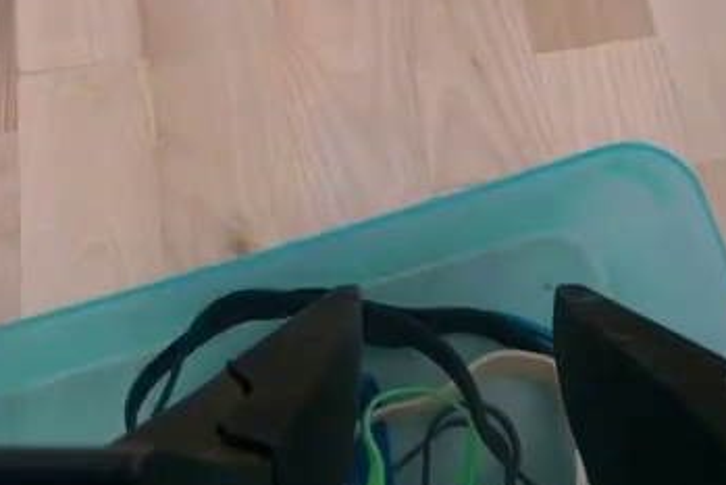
Would the tool's pointing direction hit within 2 in of the shallow teal tray at 598,221? Answer: no
If the hand keeps moving straight where it points, how far until the fingertips are level with the shallow teal tray at 598,221 (inches)? Answer: 4.7
